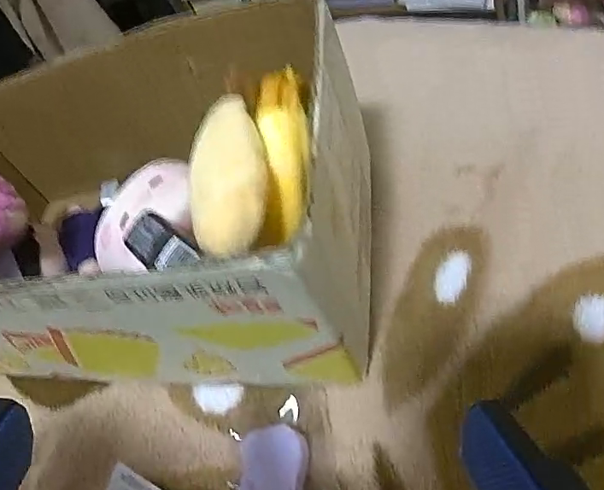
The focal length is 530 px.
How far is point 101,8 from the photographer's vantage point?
105.7 cm

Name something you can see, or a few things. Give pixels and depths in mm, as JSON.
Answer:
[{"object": "open cardboard box", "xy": [165, 339], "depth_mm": 198}]

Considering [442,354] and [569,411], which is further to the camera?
[442,354]

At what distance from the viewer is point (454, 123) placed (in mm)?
304

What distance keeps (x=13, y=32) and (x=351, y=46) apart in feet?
3.133

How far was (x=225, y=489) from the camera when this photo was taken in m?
0.216

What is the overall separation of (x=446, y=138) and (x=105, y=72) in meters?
0.197

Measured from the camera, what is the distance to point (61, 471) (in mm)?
241

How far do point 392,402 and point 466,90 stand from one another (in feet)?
0.673

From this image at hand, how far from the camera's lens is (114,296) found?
169mm

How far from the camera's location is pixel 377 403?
222 mm

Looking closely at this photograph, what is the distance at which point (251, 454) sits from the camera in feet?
0.696

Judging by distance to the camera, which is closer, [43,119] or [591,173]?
[591,173]

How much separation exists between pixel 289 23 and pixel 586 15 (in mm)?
845

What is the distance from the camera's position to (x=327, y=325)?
17.9 centimetres

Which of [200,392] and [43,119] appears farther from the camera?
[43,119]

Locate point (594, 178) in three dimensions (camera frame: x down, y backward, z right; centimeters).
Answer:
(-3.6, -25.2, 15.8)

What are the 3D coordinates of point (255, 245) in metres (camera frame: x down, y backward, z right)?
(0.000, -0.154, -0.013)
